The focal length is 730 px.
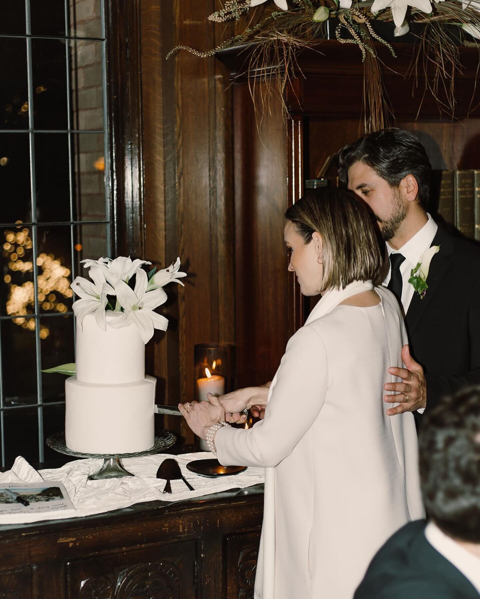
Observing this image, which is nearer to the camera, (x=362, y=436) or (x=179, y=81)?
(x=362, y=436)

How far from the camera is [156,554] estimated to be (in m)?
1.94

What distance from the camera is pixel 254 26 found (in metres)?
3.04

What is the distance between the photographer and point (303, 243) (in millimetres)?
1728

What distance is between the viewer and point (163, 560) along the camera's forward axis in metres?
1.95

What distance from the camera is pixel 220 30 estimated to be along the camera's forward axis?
9.93ft

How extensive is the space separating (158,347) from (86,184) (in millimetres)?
771

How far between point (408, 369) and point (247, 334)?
49.7 inches

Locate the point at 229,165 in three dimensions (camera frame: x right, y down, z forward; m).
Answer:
(-0.04, -0.57, 3.11)

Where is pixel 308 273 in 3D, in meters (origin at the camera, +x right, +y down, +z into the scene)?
(0.16, -0.06, 1.74)

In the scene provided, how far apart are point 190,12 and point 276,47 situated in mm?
543

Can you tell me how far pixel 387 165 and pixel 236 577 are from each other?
1.32m

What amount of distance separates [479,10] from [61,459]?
2.34 meters

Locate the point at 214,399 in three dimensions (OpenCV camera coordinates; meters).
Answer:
(-0.07, 0.28, 2.04)

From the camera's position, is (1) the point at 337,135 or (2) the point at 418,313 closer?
(2) the point at 418,313

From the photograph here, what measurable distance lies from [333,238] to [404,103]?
1368 mm

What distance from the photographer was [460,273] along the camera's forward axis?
2.12m

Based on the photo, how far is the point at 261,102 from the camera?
9.32 feet

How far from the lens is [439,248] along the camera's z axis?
7.13ft

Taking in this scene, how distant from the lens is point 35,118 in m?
3.06

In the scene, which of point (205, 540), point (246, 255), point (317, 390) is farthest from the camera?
point (246, 255)

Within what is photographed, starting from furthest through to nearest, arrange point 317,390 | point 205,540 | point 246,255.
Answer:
point 246,255 > point 205,540 > point 317,390

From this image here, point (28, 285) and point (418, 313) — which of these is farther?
point (28, 285)
